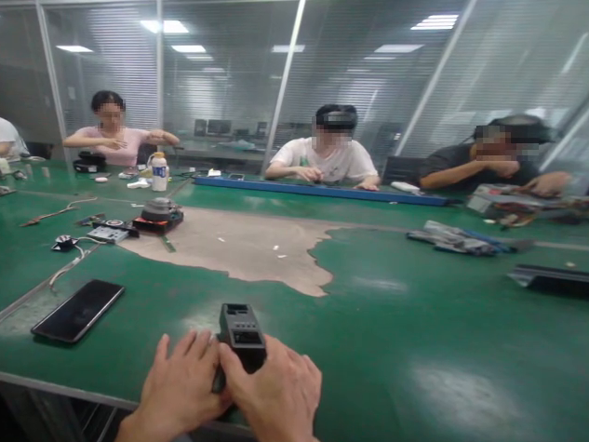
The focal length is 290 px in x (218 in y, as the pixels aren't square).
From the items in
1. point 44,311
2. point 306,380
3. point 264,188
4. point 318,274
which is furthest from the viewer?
point 264,188

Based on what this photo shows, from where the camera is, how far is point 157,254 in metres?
0.631

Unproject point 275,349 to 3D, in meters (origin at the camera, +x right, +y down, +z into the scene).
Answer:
(-0.019, 0.193, 0.331)

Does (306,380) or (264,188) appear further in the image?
(264,188)

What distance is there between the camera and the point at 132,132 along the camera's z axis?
176.4 centimetres

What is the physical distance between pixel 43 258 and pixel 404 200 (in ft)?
5.228

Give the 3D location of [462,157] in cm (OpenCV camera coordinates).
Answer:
(95.2, -49.7, 227.4)

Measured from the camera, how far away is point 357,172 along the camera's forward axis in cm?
206.0

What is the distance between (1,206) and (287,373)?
1.145m

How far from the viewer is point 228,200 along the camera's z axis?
1480 millimetres

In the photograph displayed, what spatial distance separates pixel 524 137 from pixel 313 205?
4.067 feet

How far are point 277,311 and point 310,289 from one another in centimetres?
13.0

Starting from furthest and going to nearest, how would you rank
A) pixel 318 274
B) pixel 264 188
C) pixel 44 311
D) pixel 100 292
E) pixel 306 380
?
1. pixel 264 188
2. pixel 318 274
3. pixel 100 292
4. pixel 44 311
5. pixel 306 380

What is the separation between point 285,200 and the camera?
5.865 ft

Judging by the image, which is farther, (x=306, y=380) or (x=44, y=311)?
(x=44, y=311)

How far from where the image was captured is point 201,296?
508 millimetres

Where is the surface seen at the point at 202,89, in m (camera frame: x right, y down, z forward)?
(-2.250, -4.394, 7.221)

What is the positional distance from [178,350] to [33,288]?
0.327 meters

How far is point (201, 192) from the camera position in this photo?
4.492ft

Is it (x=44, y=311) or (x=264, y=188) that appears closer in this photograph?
(x=44, y=311)

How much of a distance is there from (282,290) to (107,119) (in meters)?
1.861

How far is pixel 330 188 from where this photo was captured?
1599 millimetres

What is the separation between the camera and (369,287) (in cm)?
70.1
